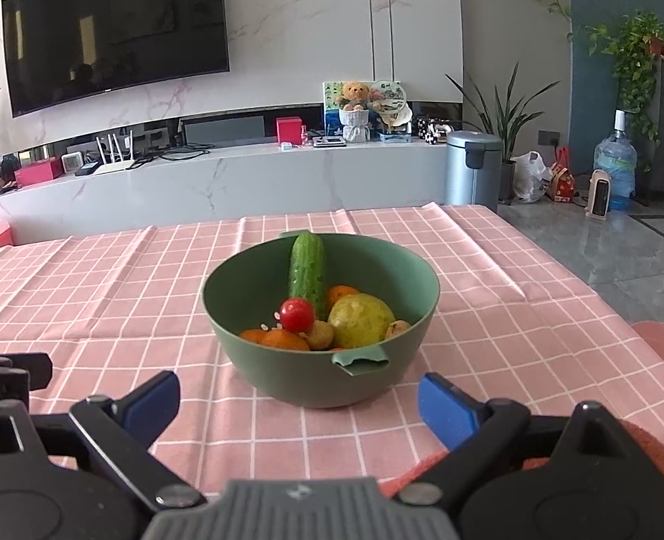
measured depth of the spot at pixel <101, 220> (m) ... 1.78
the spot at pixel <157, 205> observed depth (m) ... 1.80
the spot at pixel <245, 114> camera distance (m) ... 1.96
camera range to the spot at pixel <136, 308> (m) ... 0.45
